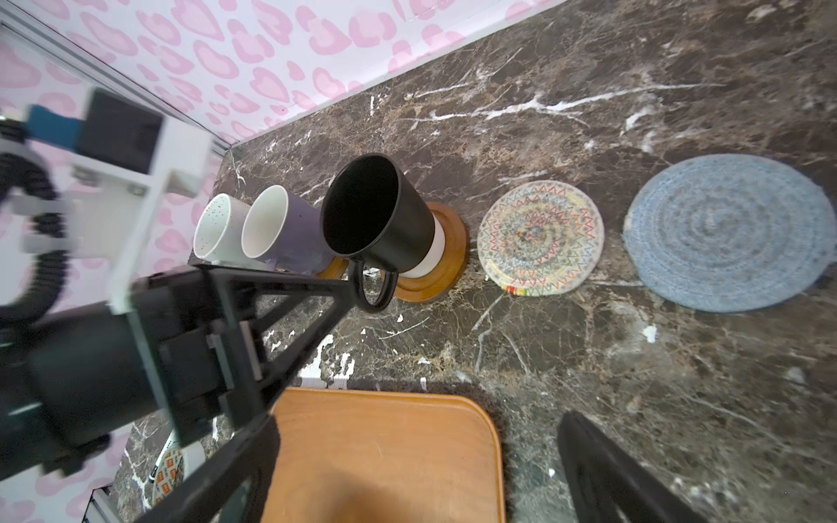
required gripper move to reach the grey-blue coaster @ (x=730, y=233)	Right: 0.216 m, up: 0.014 m and forward: 0.122 m.
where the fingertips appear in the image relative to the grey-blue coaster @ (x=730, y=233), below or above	Below.
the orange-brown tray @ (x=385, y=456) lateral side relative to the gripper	Left.
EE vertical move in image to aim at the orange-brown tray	Down.
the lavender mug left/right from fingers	Left: 0.144 m.
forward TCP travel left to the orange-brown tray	0.113 m.
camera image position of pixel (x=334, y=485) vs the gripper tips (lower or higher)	Lower.
